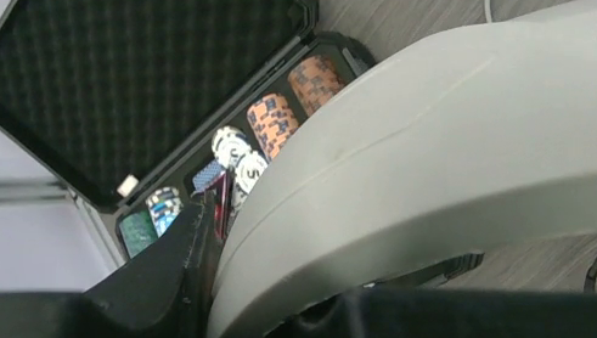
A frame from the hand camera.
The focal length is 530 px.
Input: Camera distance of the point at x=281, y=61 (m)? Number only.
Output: 0.441
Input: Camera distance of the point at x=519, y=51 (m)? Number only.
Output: 0.069
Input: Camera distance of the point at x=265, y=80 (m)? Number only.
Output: 0.451
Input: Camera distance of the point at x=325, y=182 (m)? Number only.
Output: 0.075
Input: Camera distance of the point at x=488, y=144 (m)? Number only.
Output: 0.063
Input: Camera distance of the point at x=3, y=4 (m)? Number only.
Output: 0.513
